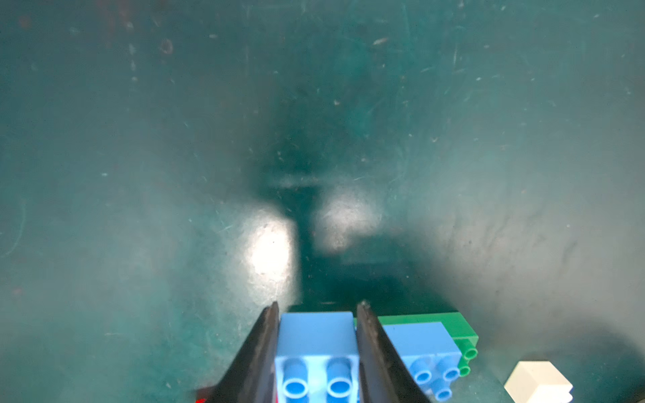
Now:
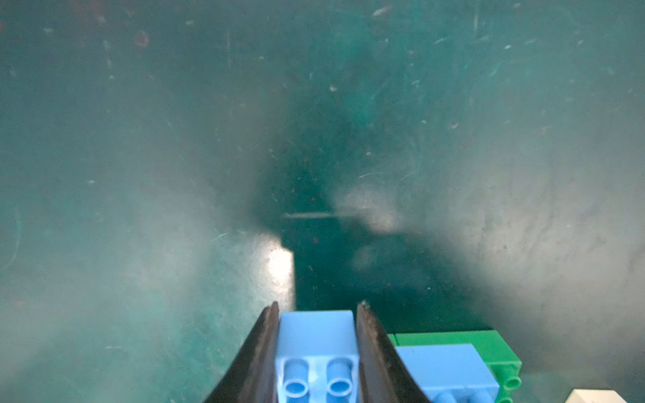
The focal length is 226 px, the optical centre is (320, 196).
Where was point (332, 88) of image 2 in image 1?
[335, 102]
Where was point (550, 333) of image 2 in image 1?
[502, 314]
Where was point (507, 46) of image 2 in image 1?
[478, 78]
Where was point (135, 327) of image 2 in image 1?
[137, 314]
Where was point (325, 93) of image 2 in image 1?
[329, 106]
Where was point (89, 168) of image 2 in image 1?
[103, 161]
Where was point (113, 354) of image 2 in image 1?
[111, 340]
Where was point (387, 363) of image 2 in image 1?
on the gripper
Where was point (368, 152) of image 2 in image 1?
[363, 159]
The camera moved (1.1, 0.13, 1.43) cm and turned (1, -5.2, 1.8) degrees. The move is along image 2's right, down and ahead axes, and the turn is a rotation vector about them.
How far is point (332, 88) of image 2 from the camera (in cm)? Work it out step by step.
Match in image 1: (335, 102)
Lens distortion: small
Without the rotation = (335, 102) rotated by (-1, 5.2, -1.8) degrees = (353, 105)
Parallax in x = 353 − 332 = 21 px
Pixels from centre = 353 − 320 = 33 px
Depth = (focal length × move right − pixels from centre × move ahead) / parallax = (226 × 1.1 − 33 × 1.43) / 21 = (248.6 − 47.19) / 21 = 201.41 / 21 = 9.6 cm
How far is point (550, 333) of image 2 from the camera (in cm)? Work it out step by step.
Match in image 1: (502, 314)
Lens distortion: small, but non-square pixels can throw off triangulation
Depth by eye ≈ 14.5 cm
